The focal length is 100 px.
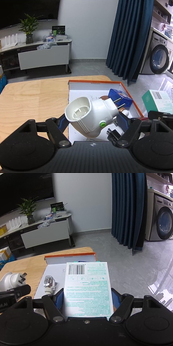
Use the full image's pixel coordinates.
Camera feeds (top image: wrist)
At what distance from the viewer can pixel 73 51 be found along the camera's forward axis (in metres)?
1.315

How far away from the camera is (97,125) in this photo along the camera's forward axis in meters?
0.118

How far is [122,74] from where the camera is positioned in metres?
1.163

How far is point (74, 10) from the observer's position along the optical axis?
3.167ft

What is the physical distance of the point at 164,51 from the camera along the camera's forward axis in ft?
3.172

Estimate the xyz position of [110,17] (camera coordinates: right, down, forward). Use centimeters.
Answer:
(30.8, -97.4, 111.3)

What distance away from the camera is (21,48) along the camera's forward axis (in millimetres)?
796

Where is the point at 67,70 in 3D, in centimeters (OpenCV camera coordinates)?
(-22.0, -18.3, 110.9)

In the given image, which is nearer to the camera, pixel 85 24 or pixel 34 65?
pixel 34 65

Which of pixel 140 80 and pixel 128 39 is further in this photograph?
pixel 140 80

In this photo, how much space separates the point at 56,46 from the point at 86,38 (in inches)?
22.44

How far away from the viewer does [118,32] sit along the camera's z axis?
106.1 centimetres

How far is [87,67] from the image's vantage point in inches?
51.68

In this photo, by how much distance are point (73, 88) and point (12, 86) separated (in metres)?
0.274

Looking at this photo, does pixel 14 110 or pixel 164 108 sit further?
pixel 14 110

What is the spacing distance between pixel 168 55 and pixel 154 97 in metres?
1.090

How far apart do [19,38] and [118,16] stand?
1275mm
